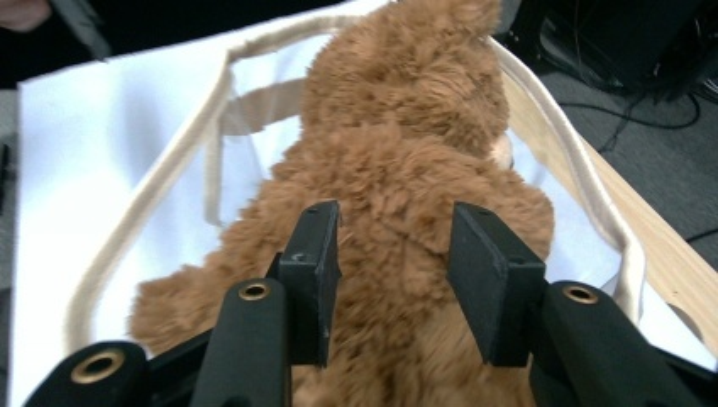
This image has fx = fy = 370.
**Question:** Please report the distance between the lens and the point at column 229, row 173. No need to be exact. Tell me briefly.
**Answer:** 0.37 metres or so.

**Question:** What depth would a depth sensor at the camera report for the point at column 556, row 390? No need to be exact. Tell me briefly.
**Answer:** It's about 0.06 metres away.

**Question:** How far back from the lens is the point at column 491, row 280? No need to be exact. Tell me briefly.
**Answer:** The point at column 491, row 280 sits about 0.08 metres away.

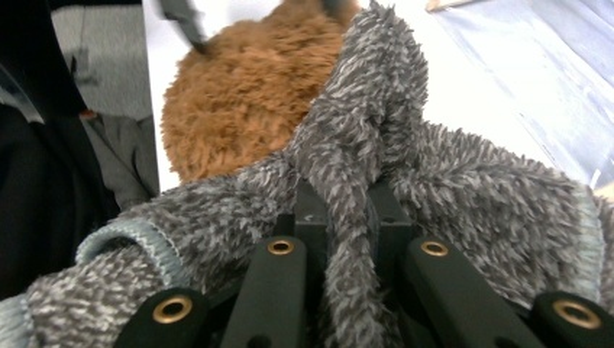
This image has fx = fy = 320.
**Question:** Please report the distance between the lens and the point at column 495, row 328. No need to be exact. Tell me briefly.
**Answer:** 0.05 metres or so.

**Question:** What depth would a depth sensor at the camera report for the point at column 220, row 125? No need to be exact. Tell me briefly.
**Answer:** It's about 0.16 metres away.

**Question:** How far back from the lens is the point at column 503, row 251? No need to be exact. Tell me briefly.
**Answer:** The point at column 503, row 251 sits about 0.09 metres away.

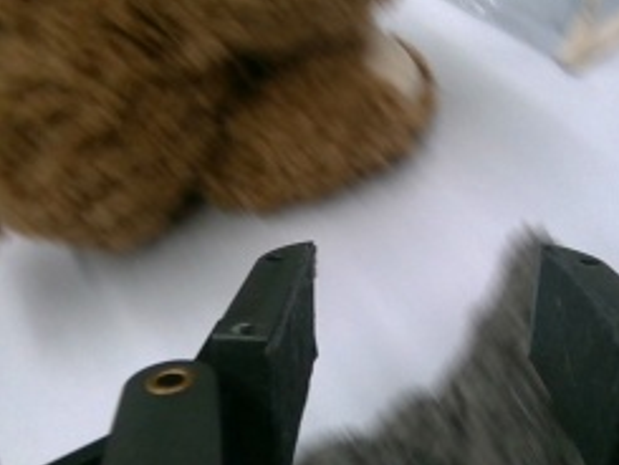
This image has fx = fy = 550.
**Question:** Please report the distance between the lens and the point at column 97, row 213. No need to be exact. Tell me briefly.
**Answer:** 0.21 metres or so.

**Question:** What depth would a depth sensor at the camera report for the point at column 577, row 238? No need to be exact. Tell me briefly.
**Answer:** It's about 0.20 metres away.

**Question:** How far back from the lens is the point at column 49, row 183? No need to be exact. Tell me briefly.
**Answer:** The point at column 49, row 183 sits about 0.20 metres away.

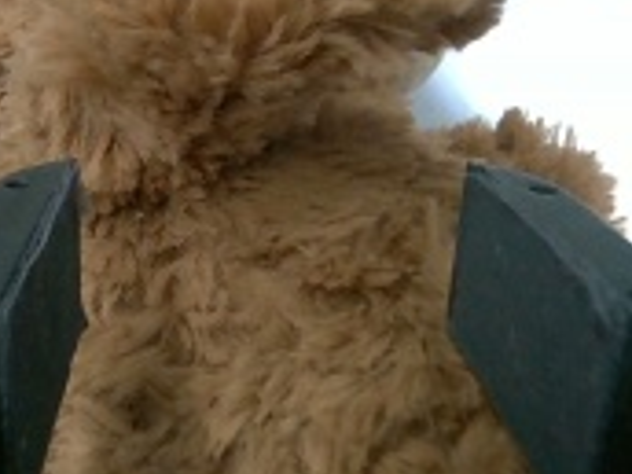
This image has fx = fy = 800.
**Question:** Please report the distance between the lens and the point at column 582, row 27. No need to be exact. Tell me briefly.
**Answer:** 0.30 metres or so.

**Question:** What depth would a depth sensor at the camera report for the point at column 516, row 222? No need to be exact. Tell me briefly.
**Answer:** It's about 0.09 metres away.

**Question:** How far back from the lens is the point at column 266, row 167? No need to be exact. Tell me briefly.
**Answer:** The point at column 266, row 167 sits about 0.15 metres away.

